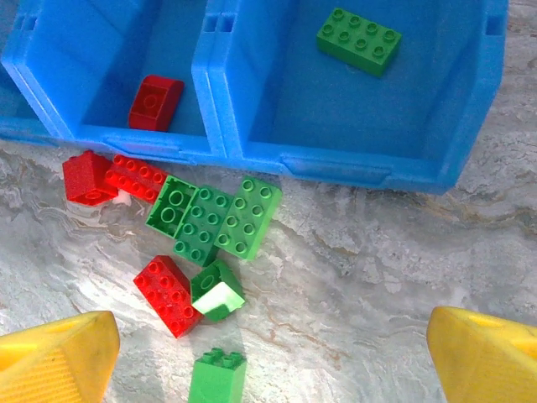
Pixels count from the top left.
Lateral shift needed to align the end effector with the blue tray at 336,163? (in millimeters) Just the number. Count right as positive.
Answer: 44
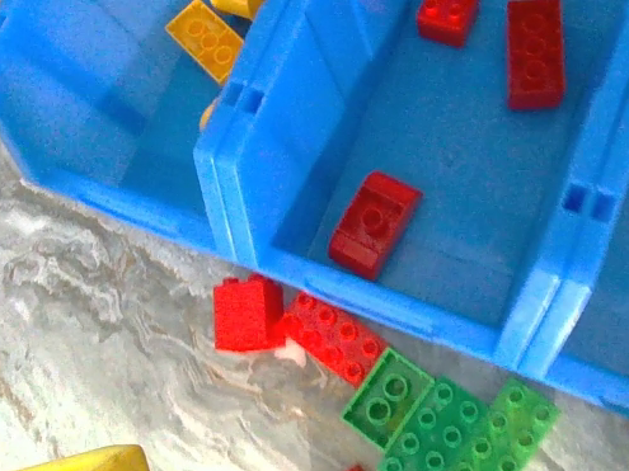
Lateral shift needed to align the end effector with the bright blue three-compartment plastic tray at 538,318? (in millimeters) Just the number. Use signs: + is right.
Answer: 61
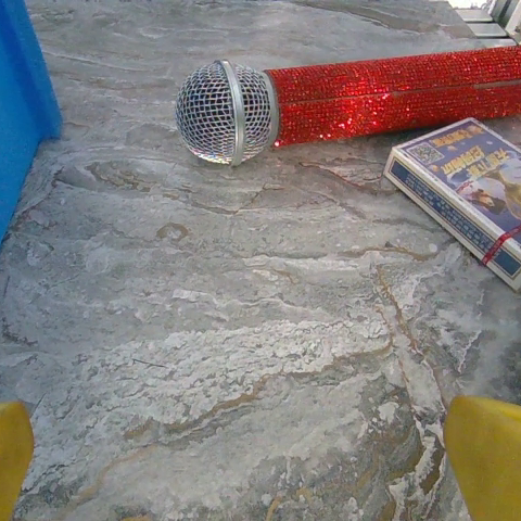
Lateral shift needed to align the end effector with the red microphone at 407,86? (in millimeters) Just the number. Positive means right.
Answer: 91
